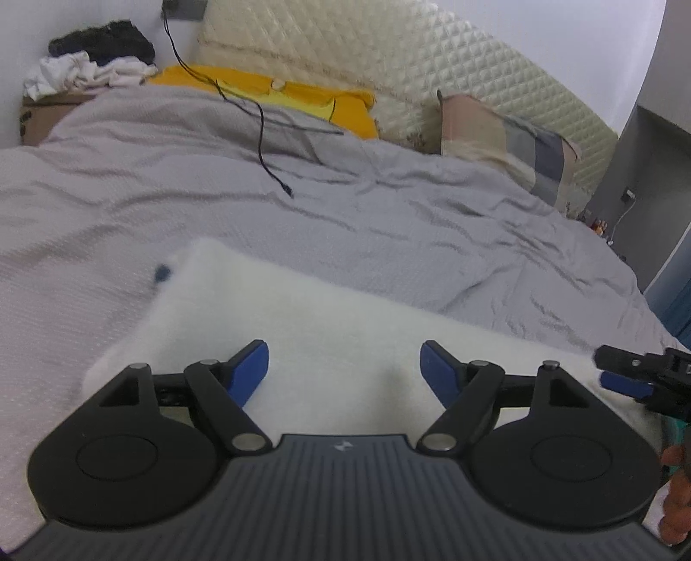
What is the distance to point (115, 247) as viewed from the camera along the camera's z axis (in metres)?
0.244

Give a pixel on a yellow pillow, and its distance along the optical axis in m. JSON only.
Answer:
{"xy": [277, 93], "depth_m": 0.727}

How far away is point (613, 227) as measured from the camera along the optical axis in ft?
4.574

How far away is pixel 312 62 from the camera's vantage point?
0.862 m

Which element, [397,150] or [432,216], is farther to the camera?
[397,150]

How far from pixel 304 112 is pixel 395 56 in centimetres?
51.0

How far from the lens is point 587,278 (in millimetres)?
640

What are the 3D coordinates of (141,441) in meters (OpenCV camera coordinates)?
(-0.044, 0.036, 0.052)

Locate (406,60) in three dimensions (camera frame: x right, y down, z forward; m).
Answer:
(0.196, -0.699, 0.887)

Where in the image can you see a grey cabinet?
(648, 151)

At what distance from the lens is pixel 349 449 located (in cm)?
5.9

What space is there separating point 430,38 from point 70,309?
1.159 m

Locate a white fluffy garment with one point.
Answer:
[324, 311]

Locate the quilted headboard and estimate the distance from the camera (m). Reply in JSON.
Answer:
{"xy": [410, 56], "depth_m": 0.881}

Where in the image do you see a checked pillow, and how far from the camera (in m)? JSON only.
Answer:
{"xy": [505, 138], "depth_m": 0.926}

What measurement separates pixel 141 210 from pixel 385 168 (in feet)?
1.494

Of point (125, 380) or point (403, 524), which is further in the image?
point (125, 380)

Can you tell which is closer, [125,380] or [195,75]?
[125,380]

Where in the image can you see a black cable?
[263, 122]

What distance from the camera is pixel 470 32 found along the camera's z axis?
0.828 meters

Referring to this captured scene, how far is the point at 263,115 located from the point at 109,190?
336 mm

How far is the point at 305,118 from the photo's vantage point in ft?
1.944

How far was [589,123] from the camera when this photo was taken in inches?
39.65
